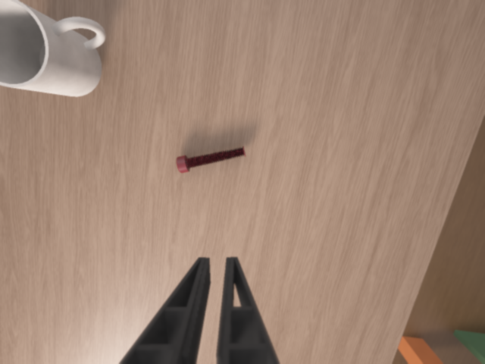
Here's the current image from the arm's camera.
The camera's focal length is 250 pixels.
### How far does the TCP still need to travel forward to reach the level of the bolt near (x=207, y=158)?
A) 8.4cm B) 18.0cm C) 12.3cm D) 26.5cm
D

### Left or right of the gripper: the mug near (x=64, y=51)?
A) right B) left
B

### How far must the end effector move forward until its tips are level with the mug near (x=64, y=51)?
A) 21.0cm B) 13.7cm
A

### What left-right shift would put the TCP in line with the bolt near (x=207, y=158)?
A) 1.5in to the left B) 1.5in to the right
A

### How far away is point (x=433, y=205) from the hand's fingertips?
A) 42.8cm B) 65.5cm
A

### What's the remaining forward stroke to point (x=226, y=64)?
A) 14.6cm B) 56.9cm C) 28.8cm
C

